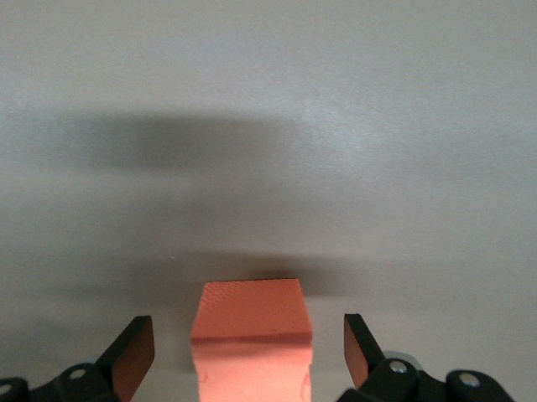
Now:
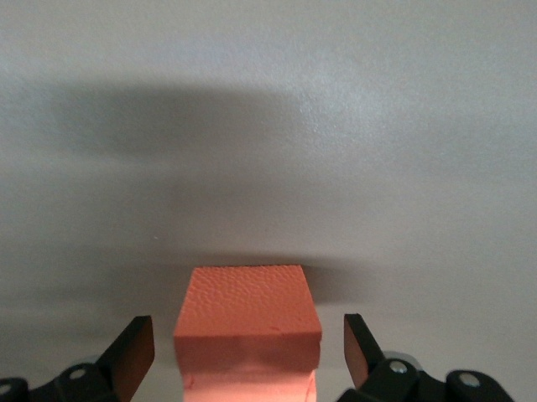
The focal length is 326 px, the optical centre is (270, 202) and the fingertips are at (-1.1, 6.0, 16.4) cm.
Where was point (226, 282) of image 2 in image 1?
[233, 294]
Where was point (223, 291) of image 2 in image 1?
[231, 301]
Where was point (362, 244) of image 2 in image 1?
[360, 247]
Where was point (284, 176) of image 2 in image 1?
[285, 189]
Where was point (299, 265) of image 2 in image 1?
[296, 276]
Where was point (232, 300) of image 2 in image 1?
[238, 308]
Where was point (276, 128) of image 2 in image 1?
[276, 149]
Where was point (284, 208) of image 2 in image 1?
[285, 217]
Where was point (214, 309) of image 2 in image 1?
[223, 315]
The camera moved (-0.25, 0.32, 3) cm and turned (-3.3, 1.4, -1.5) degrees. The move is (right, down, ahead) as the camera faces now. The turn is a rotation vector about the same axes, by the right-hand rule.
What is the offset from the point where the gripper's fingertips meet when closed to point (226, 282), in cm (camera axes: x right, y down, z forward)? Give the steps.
In image 1: (233, 294)
Lens distortion: small
Corrected for the turn = (233, 294) rotated by (3.3, -1.4, 1.5) degrees = (223, 273)
Disparity in y = 273 - 282 = -9 px, too small to triangulate
Estimated depth ~ 16.5 cm
Right of the camera = (x - centre x) * depth / focal length = (226 - 270) * 16.5 / 326 = -2.2 cm
Down from the camera = (y - centre y) * depth / focal length = (282 - 202) * 16.5 / 326 = 4.0 cm
Offset = (right, down, depth) - fingertips = (-2.2, 4.0, 16.5) - (-1.1, 6.0, 16.4) = (-1.1, -2.0, 0.1) cm
If I closed now, would that point be between the fingertips? no
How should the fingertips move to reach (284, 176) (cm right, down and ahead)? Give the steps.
In image 1: (285, 189)
Lens distortion: small
Corrected for the turn = (285, 189) rotated by (3.3, -1.4, 1.5) degrees = (278, 170)
Disparity in x = 278 - 284 = -6 px, too small to triangulate
Estimated depth ~ 17.1 cm
Right of the camera = (x - centre x) * depth / focal length = (284 - 270) * 17.1 / 326 = 0.7 cm
Down from the camera = (y - centre y) * depth / focal length = (176 - 202) * 17.1 / 326 = -1.4 cm
Offset = (right, down, depth) - fingertips = (0.7, -1.4, 17.1) - (-1.1, 6.0, 16.4) = (1.8, -7.4, 0.7) cm
If I closed now, would that point be between the fingertips? no
